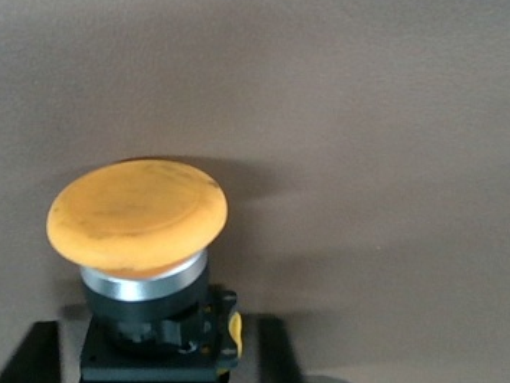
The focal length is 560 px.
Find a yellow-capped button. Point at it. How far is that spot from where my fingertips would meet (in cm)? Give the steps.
Where the fingertips would meet: pixel (159, 348), depth ≈ 16.4 cm
Yellow-capped button: pixel (134, 218), depth ≈ 11.5 cm
Forward = object depth - fingertip depth = 11.5 - 16.4 = -4.9 cm
Right of the fingertips ≈ -0.2 cm
Down from the fingertips ≈ -4.6 cm
Total distance = √(forward² + right² + down²) = √((-4.9)² + (-0.2)² + (-4.6)²) = 6.7 cm
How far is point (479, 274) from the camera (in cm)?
14.3
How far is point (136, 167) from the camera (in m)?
0.130
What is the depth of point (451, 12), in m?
0.119
